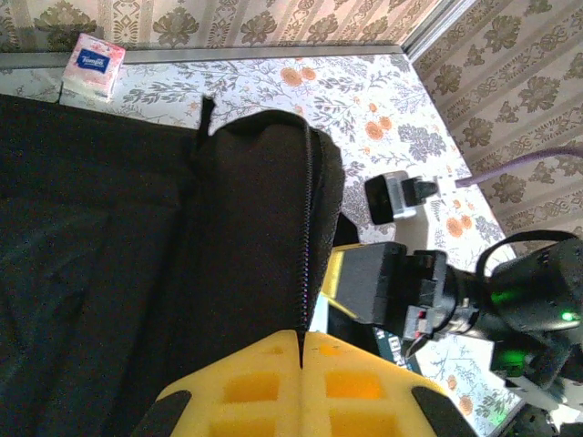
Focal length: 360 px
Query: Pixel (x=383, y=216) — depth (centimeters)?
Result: 30.5 cm
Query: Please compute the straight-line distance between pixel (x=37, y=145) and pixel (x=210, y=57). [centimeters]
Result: 30.0 cm
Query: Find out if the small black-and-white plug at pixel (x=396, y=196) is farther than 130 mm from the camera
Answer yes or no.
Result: Yes
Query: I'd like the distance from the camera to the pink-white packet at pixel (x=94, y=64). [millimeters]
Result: 440 mm
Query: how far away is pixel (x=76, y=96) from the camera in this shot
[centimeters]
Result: 44.6 cm
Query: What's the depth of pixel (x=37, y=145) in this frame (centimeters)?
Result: 36.0 cm
